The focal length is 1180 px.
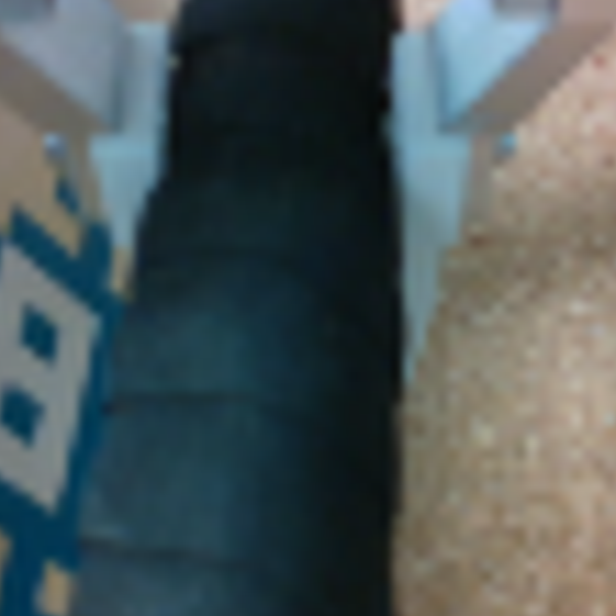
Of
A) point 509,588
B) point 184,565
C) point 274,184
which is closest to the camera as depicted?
point 184,565

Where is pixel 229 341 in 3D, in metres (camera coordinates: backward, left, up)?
(-0.136, 0.009, -0.004)

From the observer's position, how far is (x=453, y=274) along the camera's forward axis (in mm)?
325

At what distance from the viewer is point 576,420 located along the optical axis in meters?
0.280

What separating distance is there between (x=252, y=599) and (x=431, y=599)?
161mm

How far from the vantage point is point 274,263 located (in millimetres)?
142

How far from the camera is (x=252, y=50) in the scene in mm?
162

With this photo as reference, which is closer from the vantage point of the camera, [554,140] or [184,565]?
[184,565]

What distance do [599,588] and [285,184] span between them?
0.475ft

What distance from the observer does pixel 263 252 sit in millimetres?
142

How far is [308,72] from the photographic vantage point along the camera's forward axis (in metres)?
0.161

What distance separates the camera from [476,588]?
0.881ft

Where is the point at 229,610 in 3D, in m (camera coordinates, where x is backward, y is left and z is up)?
(-0.119, 0.008, -0.031)

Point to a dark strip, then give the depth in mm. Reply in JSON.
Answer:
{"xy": [240, 487], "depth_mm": 127}

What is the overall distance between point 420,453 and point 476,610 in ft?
0.153

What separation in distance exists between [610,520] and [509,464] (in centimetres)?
3.0

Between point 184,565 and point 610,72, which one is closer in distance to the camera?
point 184,565

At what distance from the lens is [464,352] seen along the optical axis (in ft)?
1.013
